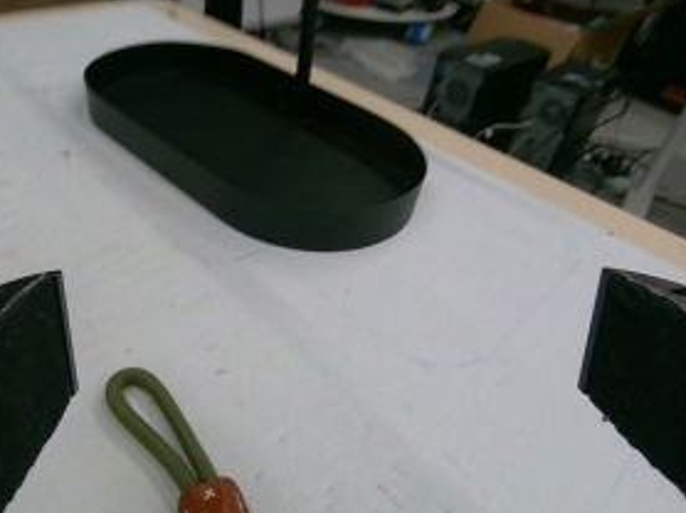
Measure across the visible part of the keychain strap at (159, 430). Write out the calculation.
True size ≈ 1.9 cm
Edges: (144, 445), (181, 412)
Apparent size = √((181 − 144)² + (445 − 412)²) = 50 px
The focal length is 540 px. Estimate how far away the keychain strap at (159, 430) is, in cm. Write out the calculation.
Depth = focal length × true size / apparent size = 540 × 1.9 / 50 = 20.5 cm
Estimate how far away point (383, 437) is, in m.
0.23
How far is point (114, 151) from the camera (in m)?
0.39
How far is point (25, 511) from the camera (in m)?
0.19
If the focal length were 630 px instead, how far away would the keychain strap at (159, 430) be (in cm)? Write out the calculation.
Depth = focal length × true size / apparent size = 630 × 1.9 / 50 = 23.9 cm
